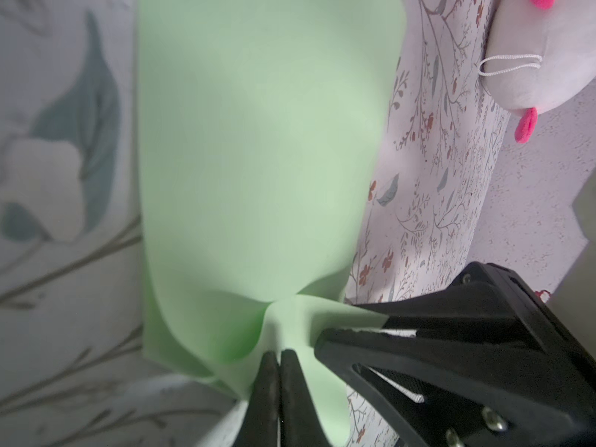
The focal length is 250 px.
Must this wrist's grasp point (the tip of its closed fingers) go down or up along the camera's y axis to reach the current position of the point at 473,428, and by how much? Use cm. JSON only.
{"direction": "down", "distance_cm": 2.4}

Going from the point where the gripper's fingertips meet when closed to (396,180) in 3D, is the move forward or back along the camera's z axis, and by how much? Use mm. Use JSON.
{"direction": "forward", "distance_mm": 61}

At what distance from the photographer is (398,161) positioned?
0.151m

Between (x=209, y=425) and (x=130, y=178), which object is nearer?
(x=130, y=178)

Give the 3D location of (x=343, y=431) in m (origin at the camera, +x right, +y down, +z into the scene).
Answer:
(0.025, 0.110, 0.144)

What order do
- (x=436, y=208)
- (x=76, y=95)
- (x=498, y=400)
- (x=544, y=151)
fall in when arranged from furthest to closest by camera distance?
1. (x=544, y=151)
2. (x=436, y=208)
3. (x=498, y=400)
4. (x=76, y=95)

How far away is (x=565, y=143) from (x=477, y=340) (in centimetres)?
72.3

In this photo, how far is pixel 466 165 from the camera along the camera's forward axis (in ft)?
1.059

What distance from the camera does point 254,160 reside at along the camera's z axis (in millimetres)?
68

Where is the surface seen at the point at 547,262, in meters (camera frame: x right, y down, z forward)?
(0.540, 0.080, 0.583)

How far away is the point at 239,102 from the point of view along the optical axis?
2.39 inches

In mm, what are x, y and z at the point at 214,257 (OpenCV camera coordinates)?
(-23, 8, 66)

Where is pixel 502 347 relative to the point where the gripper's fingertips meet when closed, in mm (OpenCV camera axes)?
(81, -8, 2)

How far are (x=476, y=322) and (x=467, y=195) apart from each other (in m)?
0.351

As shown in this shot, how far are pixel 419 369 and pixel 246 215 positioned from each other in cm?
8.1

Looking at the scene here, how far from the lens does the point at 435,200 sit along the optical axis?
0.800ft

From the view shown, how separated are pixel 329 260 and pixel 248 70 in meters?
0.076

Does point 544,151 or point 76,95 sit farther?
point 544,151

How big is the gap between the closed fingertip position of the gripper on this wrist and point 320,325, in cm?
2.4

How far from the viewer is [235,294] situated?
2.93 inches

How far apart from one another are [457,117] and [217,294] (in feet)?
0.840

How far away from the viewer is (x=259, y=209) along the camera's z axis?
0.242 ft

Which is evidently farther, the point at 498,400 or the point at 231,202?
the point at 498,400

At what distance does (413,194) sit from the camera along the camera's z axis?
188mm

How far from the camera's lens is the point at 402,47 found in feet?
0.397

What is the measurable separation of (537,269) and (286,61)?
0.755m

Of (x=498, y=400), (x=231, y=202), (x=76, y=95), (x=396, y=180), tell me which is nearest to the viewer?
(x=76, y=95)
